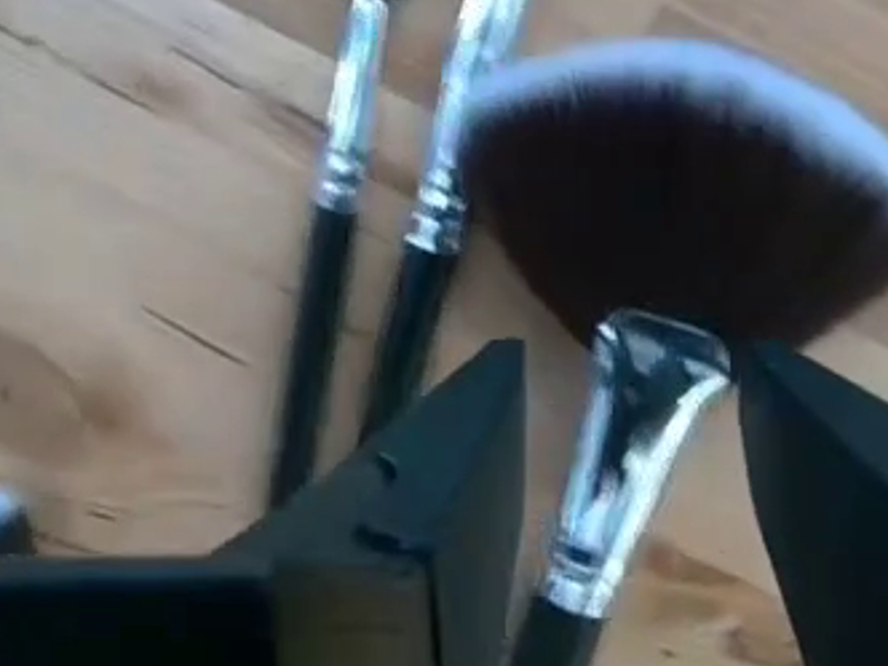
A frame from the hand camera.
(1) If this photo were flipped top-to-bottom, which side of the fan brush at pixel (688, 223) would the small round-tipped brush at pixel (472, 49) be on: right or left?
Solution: left
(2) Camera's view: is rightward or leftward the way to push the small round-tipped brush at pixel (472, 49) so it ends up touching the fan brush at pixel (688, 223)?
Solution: rightward
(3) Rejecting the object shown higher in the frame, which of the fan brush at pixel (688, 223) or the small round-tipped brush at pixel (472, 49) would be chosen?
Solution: the fan brush
